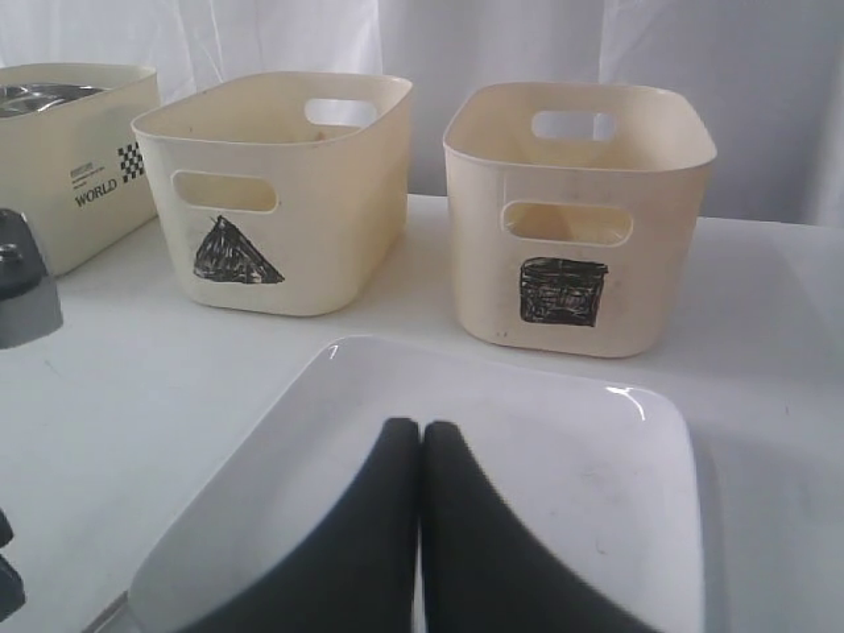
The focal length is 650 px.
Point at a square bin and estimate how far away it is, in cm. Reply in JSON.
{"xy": [572, 230], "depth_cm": 46.6}
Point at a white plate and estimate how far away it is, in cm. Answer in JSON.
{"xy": [590, 460], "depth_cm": 36.4}
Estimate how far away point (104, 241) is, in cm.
62.8
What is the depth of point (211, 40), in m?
0.80
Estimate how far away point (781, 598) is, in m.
0.29
